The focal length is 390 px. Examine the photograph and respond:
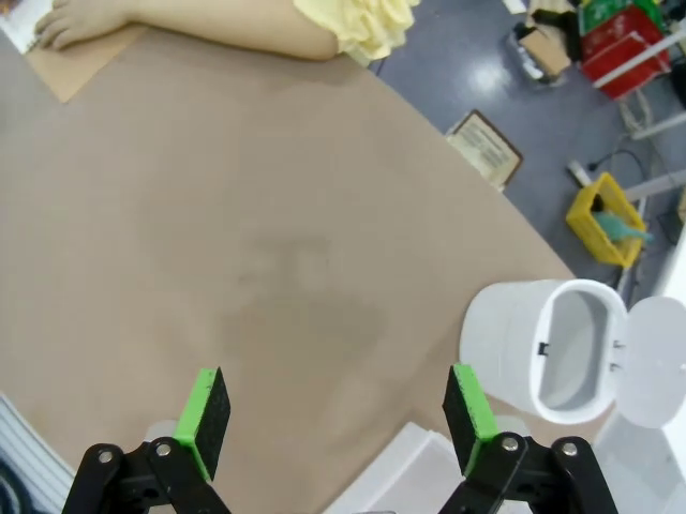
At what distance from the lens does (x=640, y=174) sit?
1642mm

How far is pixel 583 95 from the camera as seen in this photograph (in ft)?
5.27

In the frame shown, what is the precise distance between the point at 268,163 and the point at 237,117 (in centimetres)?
6.5

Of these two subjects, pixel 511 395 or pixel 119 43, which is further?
pixel 119 43

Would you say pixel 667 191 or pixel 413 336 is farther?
pixel 667 191

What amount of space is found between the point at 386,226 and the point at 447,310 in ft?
0.38

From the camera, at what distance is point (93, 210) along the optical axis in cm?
35.9

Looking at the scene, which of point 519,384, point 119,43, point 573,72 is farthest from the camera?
point 573,72

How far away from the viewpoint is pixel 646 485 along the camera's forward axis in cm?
100.7

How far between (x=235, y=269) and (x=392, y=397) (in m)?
0.21

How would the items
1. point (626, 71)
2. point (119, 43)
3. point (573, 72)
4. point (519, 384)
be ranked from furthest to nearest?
point (573, 72), point (626, 71), point (119, 43), point (519, 384)

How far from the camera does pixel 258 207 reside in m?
0.39

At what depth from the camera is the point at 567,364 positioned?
0.39m

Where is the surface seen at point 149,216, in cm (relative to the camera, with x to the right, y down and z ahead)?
(-20.2, -5.2, 37.0)

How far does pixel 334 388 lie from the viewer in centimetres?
39.3

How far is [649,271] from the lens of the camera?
1.61 m

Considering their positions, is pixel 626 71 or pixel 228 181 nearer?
pixel 228 181

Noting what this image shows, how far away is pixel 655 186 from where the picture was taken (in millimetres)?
1199

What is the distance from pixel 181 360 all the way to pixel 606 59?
2.15 meters

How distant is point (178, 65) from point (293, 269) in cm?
27.6

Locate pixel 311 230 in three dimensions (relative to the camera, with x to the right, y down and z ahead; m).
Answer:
(-0.033, -0.037, 0.399)

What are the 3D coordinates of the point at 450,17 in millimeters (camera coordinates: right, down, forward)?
(493, -1149, 1493)

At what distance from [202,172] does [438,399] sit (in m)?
0.36
